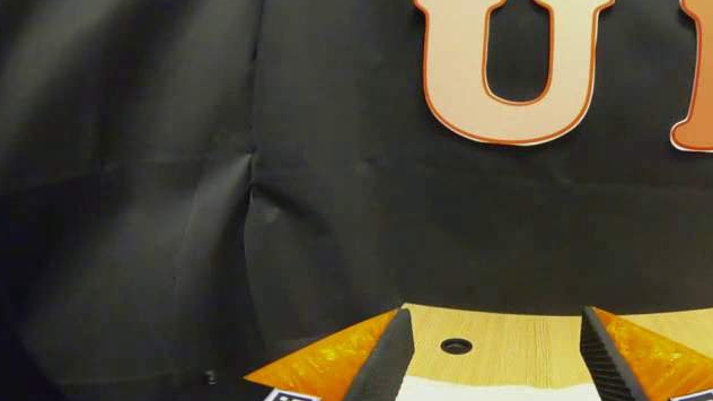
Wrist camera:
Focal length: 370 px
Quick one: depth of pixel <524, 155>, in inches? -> approximately 24 in
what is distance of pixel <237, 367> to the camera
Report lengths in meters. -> approximately 0.63 m
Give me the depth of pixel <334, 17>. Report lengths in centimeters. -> approximately 68 cm
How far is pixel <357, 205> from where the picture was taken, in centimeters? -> approximately 79 cm
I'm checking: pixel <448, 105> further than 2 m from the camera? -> no
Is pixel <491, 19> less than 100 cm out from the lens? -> yes
